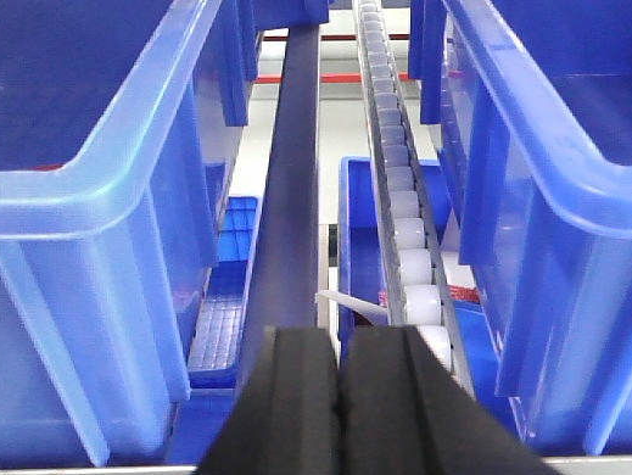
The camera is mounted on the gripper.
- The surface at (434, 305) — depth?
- Around 0.389 m
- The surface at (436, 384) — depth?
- Around 0.092 m
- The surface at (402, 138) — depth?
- Around 0.575 m
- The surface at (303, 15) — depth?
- Around 0.682 m
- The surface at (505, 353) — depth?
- Around 0.282 m
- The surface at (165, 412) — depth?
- Around 0.292 m
